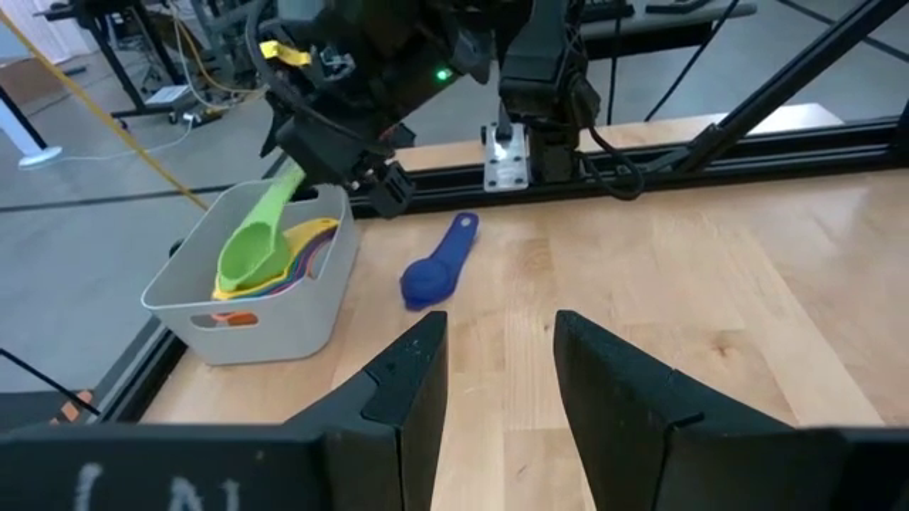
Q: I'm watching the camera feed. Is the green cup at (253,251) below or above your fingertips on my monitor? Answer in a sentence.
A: In the photo, the green cup at (253,251) is above the fingertips.
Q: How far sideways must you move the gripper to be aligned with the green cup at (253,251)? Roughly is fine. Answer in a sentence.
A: The lateral shift required before the jaws line up with the green cup at (253,251) is 19 cm to the left.
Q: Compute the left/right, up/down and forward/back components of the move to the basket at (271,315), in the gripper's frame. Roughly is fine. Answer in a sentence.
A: The fingertips will meet the basket at (271,315) after a gripper-frame move of 16 cm to the left, 11 cm down and 22 cm forward.
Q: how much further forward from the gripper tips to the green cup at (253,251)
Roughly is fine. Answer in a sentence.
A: Ignoring sideways offset, the green cup at (253,251) is ahead of the fingertips along the gripper's axis by 28 cm.
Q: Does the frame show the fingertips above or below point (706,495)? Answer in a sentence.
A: The fingertips appear above point (706,495) in the frame.
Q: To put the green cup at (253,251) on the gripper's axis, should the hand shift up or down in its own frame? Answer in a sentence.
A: To aim directly at the green cup at (253,251), the end effector must shift, in its own frame, down.
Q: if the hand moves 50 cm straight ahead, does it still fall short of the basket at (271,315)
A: No.
